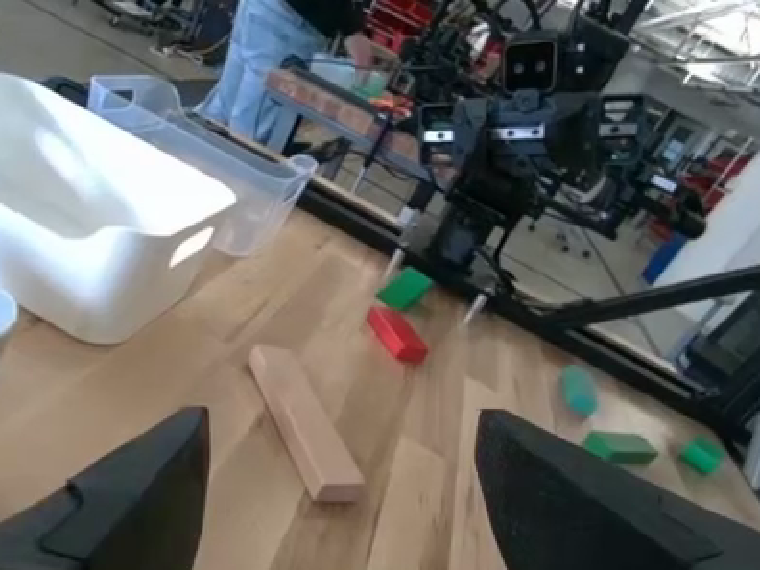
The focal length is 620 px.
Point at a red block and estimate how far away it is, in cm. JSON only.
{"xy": [402, 342], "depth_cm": 51.4}
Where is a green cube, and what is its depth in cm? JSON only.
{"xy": [411, 285], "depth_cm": 62.5}
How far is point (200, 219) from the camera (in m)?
0.371
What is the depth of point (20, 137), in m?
0.457
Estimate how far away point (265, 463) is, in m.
0.341
